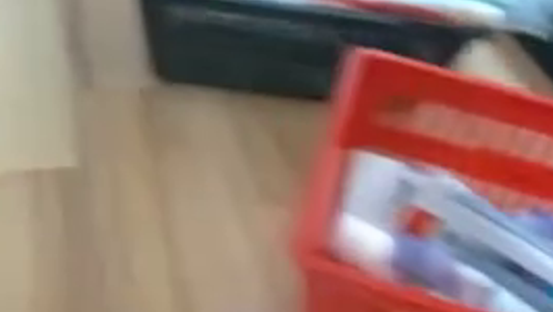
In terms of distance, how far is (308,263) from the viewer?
0.604ft

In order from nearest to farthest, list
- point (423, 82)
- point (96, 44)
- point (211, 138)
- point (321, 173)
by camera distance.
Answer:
point (321, 173) < point (423, 82) < point (211, 138) < point (96, 44)

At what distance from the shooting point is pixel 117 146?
28.3 centimetres

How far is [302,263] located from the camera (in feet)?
0.604

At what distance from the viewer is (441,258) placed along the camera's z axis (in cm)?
23.5

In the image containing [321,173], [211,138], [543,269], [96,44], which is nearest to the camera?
[321,173]

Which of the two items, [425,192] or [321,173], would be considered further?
[425,192]

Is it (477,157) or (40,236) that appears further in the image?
(477,157)

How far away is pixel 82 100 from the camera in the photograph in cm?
30.0

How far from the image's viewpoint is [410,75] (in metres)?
0.262

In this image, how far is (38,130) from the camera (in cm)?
28.1

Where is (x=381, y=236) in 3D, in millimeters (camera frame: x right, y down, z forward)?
(36, 28, 239)

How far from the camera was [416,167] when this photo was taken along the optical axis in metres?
0.275

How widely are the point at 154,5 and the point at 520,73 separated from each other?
0.660 ft

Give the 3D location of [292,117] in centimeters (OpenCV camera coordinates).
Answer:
(0.6, -1.7, 31.8)

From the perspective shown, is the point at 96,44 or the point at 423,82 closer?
the point at 423,82

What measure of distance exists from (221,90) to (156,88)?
30 mm

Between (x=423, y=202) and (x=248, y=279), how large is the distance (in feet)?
0.237

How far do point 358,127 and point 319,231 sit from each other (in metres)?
0.078

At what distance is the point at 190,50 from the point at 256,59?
30 mm

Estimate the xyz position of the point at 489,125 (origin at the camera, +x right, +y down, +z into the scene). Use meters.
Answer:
(0.079, -0.010, 0.266)

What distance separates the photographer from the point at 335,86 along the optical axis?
0.318m

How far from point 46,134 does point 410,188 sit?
0.493ft
